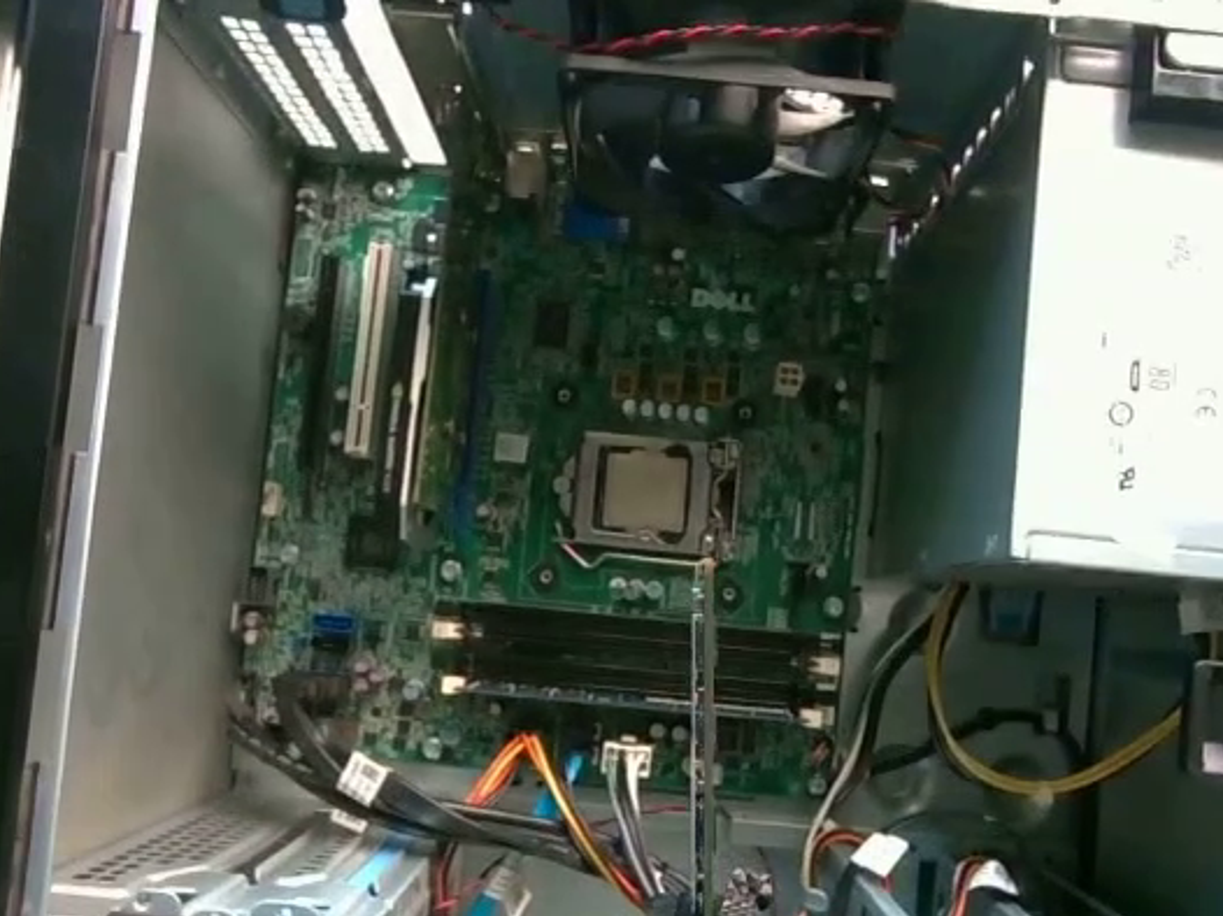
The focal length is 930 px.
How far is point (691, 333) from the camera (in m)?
0.383
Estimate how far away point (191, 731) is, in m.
0.340
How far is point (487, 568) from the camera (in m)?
0.377
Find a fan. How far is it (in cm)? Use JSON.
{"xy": [745, 126], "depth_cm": 27.2}
